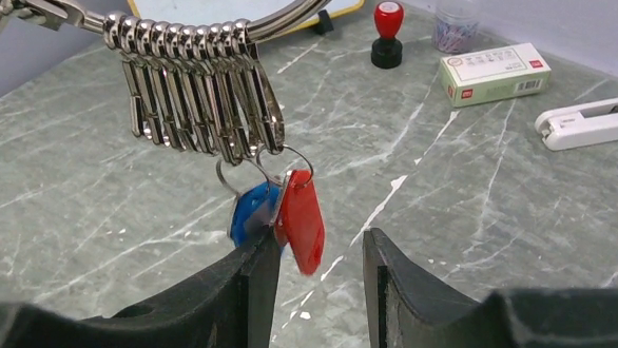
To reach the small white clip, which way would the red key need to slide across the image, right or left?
Right

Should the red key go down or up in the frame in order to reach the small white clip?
Up

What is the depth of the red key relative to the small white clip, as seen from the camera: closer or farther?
Closer

